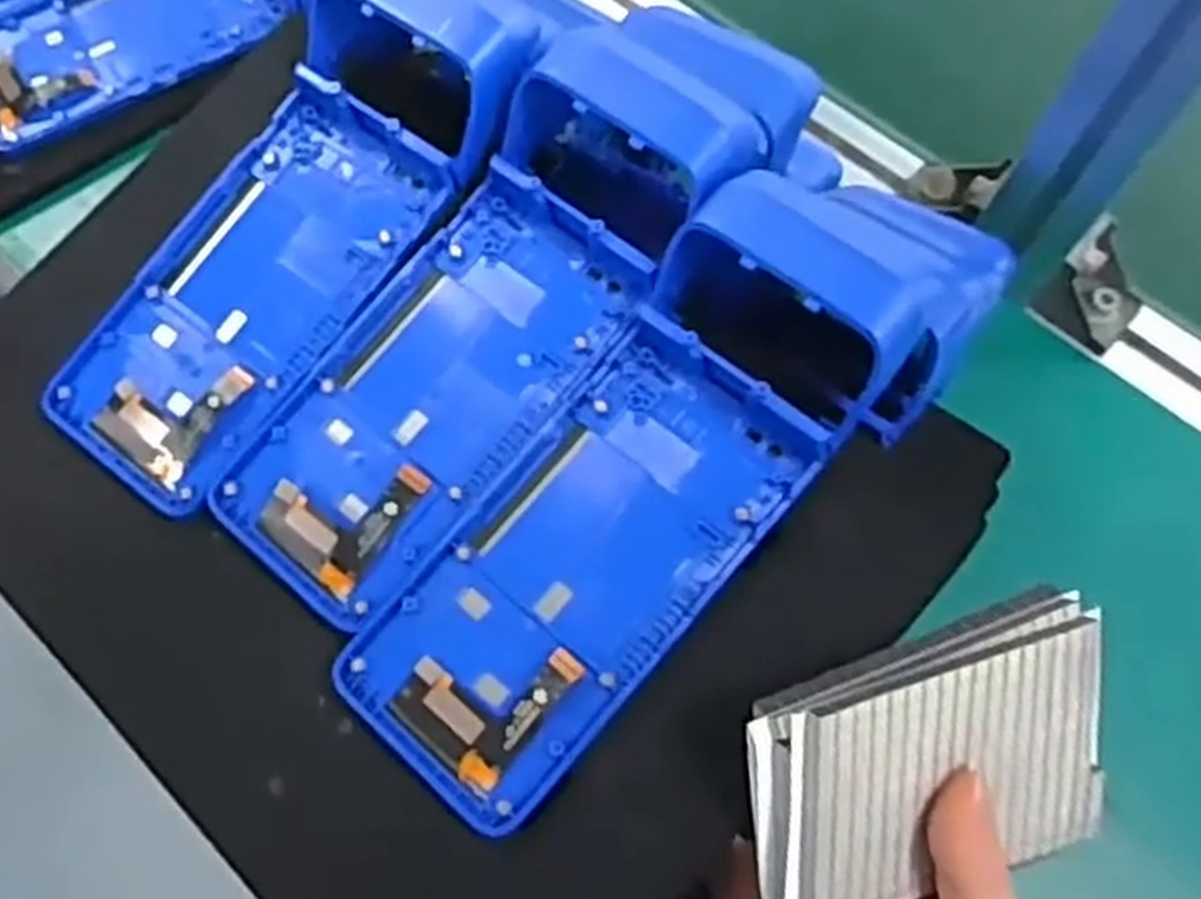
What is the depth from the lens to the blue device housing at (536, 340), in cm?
41.6
